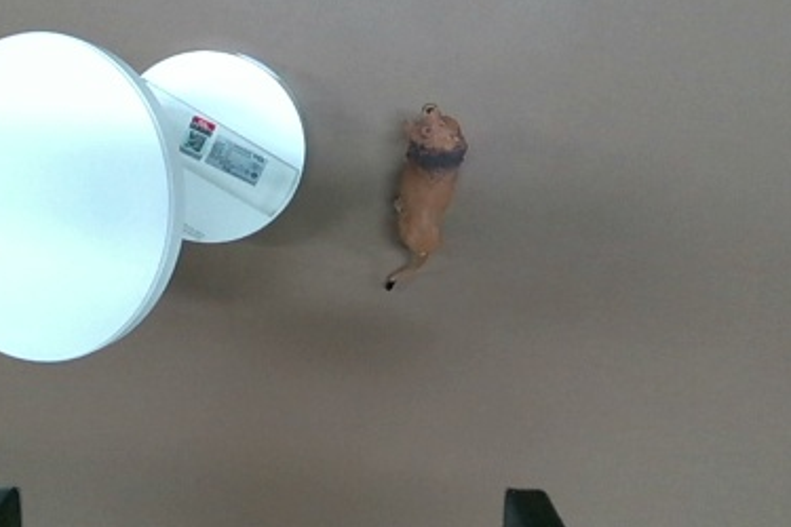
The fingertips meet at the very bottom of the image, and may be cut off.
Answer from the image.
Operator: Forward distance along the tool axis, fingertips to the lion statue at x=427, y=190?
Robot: 0.313 m
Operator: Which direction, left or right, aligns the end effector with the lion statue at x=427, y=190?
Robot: right
